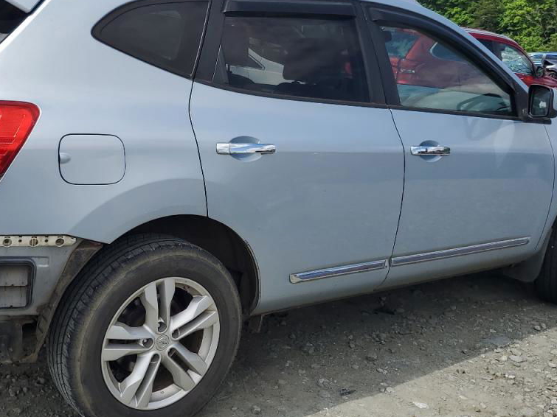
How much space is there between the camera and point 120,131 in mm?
2737

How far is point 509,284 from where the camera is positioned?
17.7 ft

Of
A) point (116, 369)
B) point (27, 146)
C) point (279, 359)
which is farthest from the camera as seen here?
point (279, 359)

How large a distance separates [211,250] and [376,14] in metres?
1.45

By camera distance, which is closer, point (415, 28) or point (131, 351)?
point (131, 351)

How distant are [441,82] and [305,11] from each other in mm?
986

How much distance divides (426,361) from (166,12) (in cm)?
225

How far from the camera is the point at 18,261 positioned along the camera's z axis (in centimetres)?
259

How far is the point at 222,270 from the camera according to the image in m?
3.07

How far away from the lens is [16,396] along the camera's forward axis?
331 cm

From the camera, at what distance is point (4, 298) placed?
8.57ft

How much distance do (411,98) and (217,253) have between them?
130 centimetres

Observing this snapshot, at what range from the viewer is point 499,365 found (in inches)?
160

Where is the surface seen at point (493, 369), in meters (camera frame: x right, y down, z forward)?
(1.10, 0.83, 3.99)

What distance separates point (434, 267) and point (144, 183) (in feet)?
6.12

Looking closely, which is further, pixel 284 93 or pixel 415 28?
pixel 415 28

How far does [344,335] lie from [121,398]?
167 centimetres

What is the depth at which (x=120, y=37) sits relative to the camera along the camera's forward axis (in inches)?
113

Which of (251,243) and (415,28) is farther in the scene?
(415,28)

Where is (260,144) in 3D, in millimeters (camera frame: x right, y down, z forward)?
(-76, -261, 3103)

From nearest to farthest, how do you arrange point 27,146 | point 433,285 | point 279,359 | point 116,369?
point 27,146, point 116,369, point 279,359, point 433,285

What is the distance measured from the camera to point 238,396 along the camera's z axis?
11.5 feet

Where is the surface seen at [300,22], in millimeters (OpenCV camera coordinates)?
(100, -848, 3461)
